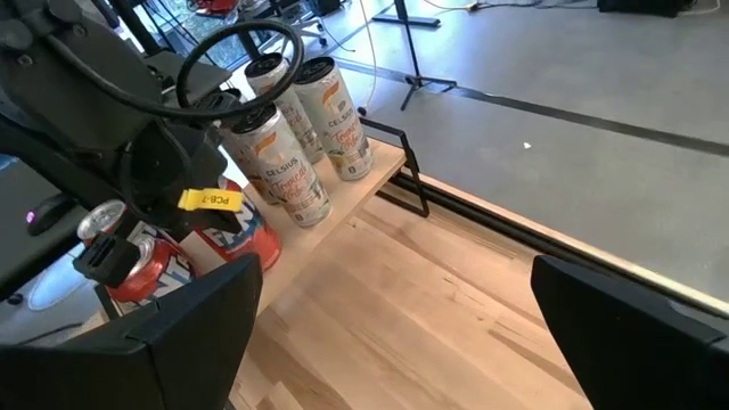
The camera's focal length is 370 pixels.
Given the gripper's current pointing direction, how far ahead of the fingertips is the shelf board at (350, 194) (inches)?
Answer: Approx. 14.6 inches
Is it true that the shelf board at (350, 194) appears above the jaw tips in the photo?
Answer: Yes
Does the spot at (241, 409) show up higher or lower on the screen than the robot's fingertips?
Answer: Lower
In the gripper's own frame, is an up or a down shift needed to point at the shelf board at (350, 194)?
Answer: Down
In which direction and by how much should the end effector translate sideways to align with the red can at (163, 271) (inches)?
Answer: Left 8.1 inches
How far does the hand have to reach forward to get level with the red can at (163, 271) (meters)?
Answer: Approx. 0.204 meters
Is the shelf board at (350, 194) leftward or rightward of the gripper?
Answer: Left
